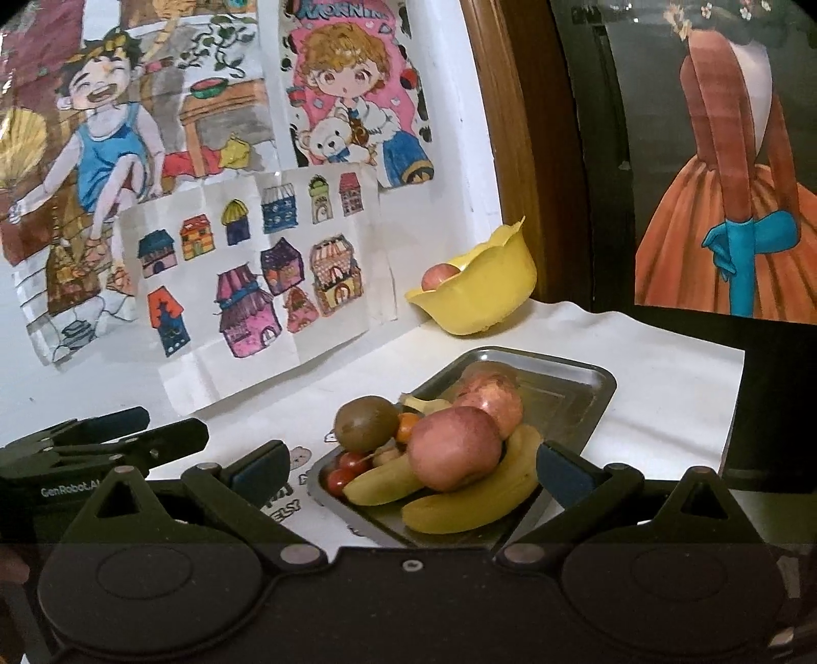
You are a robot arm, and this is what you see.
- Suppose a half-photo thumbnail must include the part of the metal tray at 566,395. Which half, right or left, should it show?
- right
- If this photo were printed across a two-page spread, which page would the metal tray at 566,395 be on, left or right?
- right
